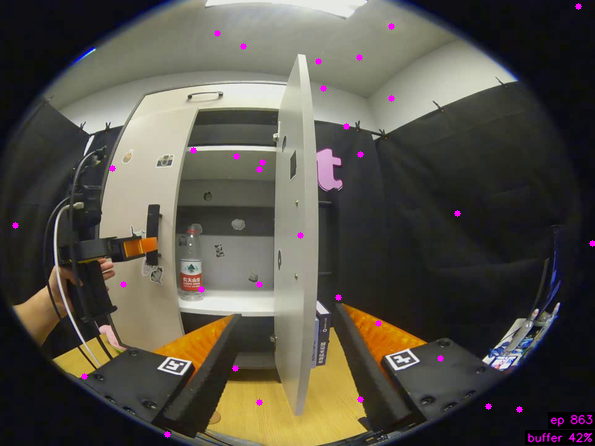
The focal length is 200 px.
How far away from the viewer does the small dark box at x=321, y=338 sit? 61.6 cm.
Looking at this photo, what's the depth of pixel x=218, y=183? 74.5 cm from the camera.
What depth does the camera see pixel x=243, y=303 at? That's 53.4 cm.
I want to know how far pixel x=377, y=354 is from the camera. The camera is 7.5 cm from pixel x=377, y=354.
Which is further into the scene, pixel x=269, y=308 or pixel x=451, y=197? It would be pixel x=451, y=197.
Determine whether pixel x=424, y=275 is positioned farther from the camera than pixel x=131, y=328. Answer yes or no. yes
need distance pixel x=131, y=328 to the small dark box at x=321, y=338 Estimated: 65.8 cm.
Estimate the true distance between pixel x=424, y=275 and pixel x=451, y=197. It's about 47.7 cm.
